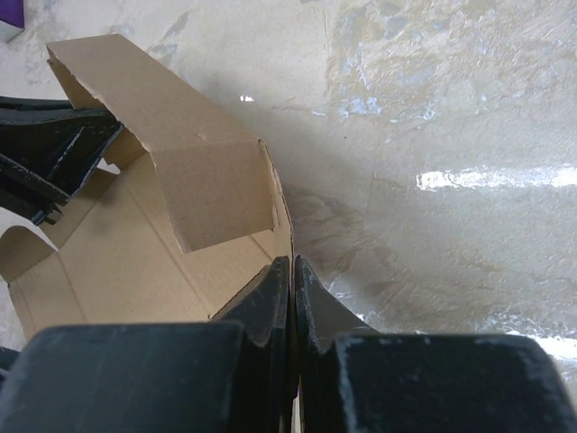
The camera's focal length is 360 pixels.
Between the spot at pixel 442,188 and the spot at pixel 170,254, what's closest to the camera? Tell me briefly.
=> Closer: the spot at pixel 442,188
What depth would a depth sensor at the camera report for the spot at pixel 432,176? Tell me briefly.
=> Somewhere near 209 mm.
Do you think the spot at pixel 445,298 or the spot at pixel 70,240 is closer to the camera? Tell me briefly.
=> The nearer one is the spot at pixel 445,298.
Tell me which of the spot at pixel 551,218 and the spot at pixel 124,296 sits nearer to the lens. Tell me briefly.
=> The spot at pixel 551,218, by the look of it.
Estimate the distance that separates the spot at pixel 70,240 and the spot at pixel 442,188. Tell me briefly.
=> Close to 305 mm.
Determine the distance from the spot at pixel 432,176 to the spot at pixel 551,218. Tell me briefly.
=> Just about 64 mm.
